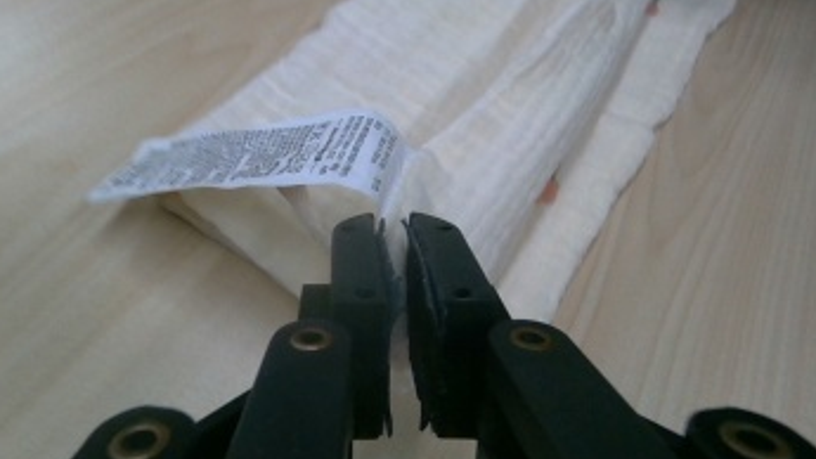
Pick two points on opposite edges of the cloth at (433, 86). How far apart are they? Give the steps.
Real size: about 13.2 cm
Endpoints: (325, 23), (615, 192)
Size in the image = sqrt((615 - 325)^2 + (192 - 23)^2) = 336 px
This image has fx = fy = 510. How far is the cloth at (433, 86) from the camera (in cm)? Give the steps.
Distance from the camera = focal length * real size / size in the image = 510 * 13.2 / 336 = 20.0 cm
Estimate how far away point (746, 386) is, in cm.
15.0
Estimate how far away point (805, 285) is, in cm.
17.3
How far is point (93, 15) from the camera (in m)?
0.20
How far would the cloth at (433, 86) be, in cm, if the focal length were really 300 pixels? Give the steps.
Distance from the camera = focal length * real size / size in the image = 300 * 13.2 / 336 = 11.8 cm
